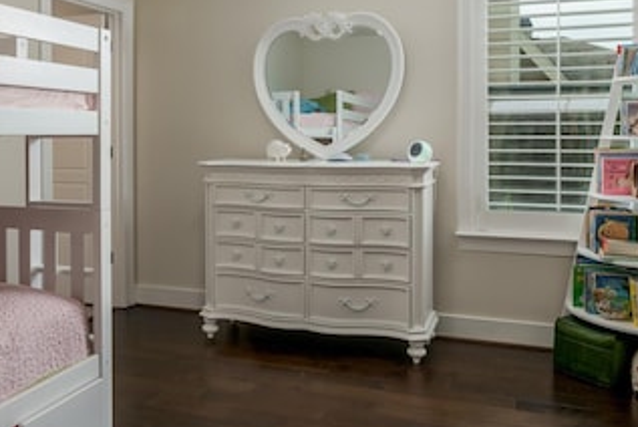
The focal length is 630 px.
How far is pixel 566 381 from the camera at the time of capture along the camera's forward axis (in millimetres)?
3137

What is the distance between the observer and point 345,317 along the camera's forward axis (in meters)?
3.40

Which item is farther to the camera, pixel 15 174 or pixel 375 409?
pixel 15 174

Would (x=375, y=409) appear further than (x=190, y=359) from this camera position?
No

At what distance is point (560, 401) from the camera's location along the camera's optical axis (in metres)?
2.91

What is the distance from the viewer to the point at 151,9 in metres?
4.13

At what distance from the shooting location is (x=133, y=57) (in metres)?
4.16

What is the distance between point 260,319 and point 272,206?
0.62 metres

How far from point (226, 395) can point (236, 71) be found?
205cm

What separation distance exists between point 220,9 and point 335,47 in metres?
0.84

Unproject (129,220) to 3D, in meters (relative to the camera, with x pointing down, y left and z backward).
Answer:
(0.04, 1.29, -4.25)

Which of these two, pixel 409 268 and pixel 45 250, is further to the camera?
pixel 409 268

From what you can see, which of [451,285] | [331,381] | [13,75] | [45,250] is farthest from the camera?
[451,285]

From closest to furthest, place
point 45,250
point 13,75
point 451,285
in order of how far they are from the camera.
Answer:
point 13,75 → point 45,250 → point 451,285

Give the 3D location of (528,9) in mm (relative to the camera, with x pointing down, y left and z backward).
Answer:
(-1120, -1135, -3400)

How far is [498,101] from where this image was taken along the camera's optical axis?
3531 mm

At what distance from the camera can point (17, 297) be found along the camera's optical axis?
7.03 feet

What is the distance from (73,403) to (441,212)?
2.25 metres

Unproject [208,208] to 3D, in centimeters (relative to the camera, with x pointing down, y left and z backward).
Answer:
(-4, 64, -358)

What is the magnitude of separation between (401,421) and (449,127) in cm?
167

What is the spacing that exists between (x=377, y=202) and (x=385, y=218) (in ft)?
0.30

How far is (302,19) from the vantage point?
3736 millimetres

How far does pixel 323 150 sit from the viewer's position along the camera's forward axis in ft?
12.4
